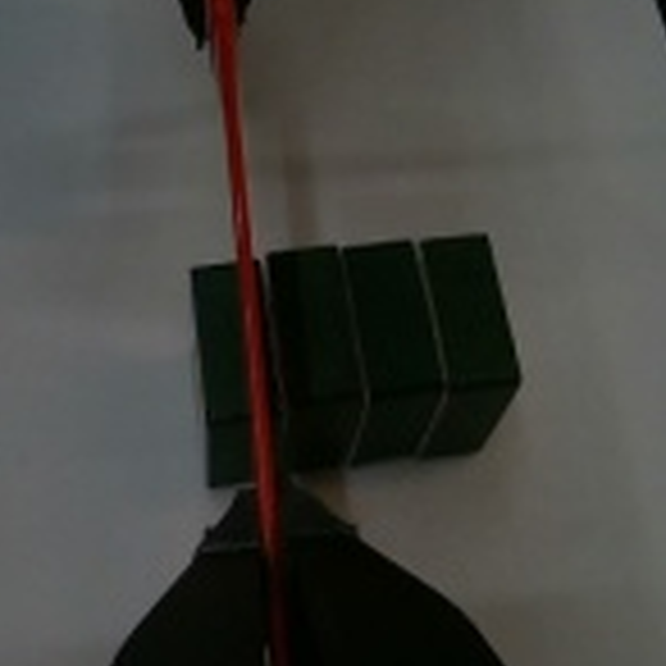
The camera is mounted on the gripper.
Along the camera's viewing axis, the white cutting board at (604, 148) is 24.7 centimeters out.
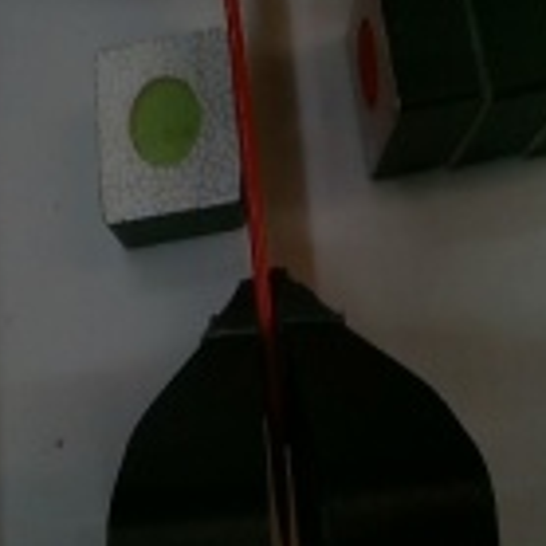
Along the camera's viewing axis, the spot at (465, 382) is 15.1 centimeters out.
